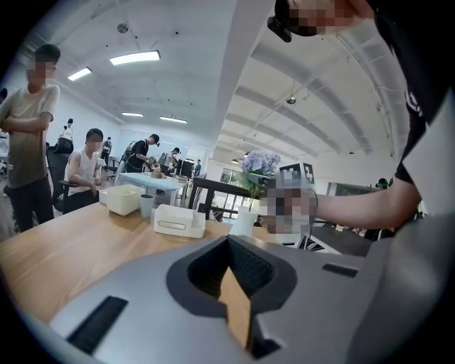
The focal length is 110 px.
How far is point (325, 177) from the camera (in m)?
4.338
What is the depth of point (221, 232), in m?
0.624
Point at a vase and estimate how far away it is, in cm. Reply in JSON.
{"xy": [244, 220], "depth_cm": 37.9}
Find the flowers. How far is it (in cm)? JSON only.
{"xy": [261, 163], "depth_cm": 32.7}
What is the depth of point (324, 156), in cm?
440.6
